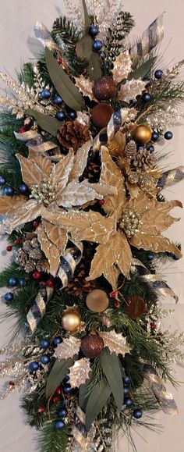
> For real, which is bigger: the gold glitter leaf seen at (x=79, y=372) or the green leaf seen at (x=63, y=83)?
green leaf
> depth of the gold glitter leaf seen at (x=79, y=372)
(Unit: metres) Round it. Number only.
1.2
